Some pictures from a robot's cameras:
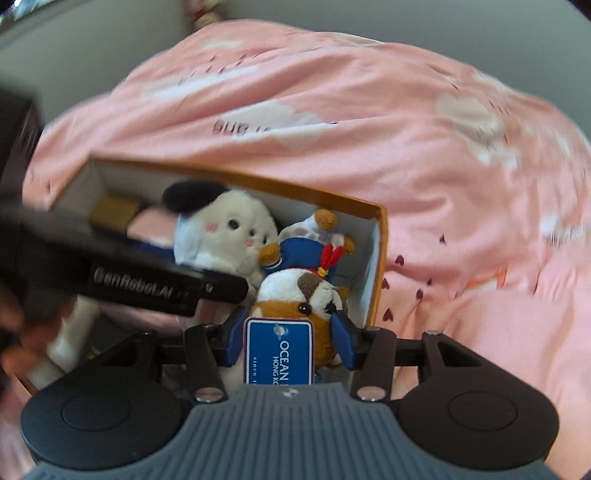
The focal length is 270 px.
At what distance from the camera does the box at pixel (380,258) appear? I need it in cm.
~16.6 cm
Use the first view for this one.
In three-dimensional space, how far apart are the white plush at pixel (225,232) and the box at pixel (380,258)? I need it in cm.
~10.1 cm
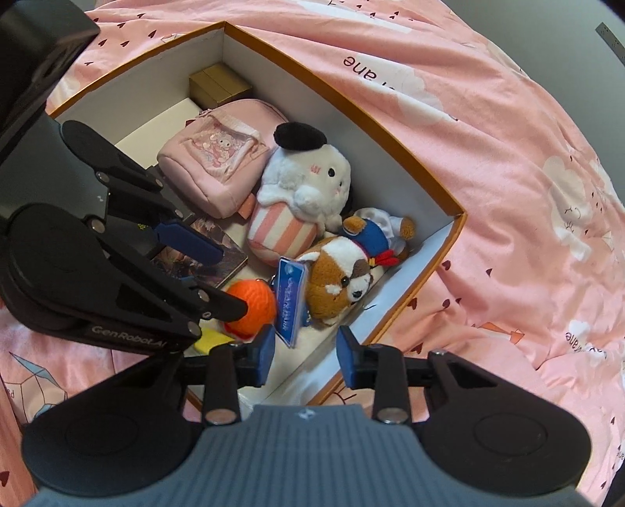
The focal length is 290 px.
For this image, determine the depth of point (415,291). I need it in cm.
~16.6 cm
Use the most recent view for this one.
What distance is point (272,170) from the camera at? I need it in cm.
~23.0 cm
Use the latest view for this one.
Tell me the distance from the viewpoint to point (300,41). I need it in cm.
~32.3 cm
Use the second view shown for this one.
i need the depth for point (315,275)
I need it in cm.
~21.5 cm
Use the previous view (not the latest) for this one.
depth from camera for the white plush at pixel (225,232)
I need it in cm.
~17.9 cm
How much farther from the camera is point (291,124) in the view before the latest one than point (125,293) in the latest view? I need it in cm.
25.7 cm
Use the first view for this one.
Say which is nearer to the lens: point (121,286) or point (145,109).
point (121,286)
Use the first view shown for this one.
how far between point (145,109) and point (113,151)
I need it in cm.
~8.3 cm
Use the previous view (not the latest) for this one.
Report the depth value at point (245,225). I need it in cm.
~18.7 cm
